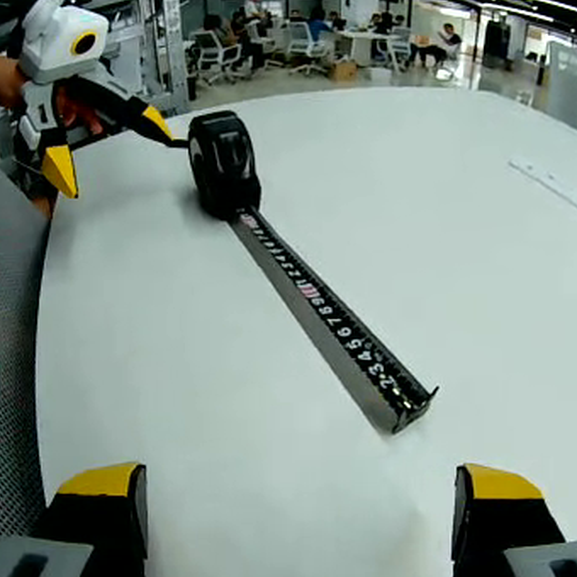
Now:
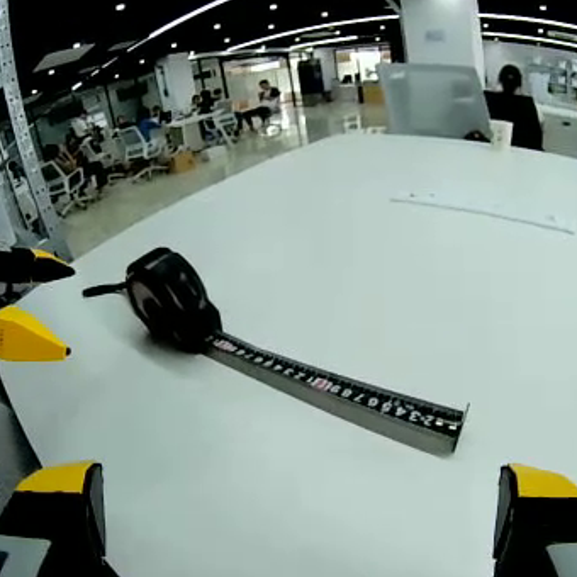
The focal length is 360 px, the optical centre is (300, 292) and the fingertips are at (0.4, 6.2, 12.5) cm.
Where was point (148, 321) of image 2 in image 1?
[195, 176]
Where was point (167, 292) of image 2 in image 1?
[212, 150]
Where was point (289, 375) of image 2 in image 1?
[285, 269]
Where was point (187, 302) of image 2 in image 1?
[228, 166]
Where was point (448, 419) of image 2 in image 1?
[407, 394]
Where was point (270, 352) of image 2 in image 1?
[285, 242]
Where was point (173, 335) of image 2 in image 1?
[206, 192]
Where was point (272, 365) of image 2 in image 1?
[278, 254]
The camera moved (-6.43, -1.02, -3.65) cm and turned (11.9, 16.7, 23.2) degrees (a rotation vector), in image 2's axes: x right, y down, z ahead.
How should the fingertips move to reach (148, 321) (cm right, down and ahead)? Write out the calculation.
In image 1: (195, 176)
Lens distortion: small
Without the rotation = (195, 176) rotated by (-11.9, -16.7, -23.2) degrees = (47, 320)
Disparity in x = 47 - 148 = -101 px
Pixels from centre = 47 - 300 = -253 px
Depth = (focal length * move right - pixels from centre * move ahead) / disparity = (360 * (-6.43) - (-253) * (-3.65)) / (-101) = (-2314.8 - 923.45) / (-101) = -3238.25 / (-101) = 32.1 cm
Right of the camera: about -14.5 cm
Down from the camera: about 2.8 cm
From the fingertips = (right, down, depth) - fingertips = (-14.5, 2.8, 32.1) - (0.4, 6.2, 12.5) = (-14.9, -3.4, 19.6) cm
Between the fingers? no
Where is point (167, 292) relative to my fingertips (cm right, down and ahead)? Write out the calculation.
In image 1: (212, 150)
Lens distortion: large, but it mostly cancels out here
Without the rotation = (212, 150) rotated by (-11.9, -16.7, -23.2) degrees = (58, 287)
Disparity in x = 58 - 167 = -109 px
Pixels from centre = 58 - 300 = -242 px
Depth = (focal length * move right - pixels from centre * move ahead) / disparity = (360 * (-6.43) - (-242) * (-3.65)) / (-109) = (-2314.8 - 883.3) / (-109) = -3198.1 / (-109) = 29.3 cm
Right of the camera: about -11.4 cm
Down from the camera: about 0.0 cm
From the fingertips = (right, down, depth) - fingertips = (-11.4, 0.0, 29.3) - (0.4, 6.2, 12.5) = (-11.8, -6.2, 16.8) cm
Between the fingers? no
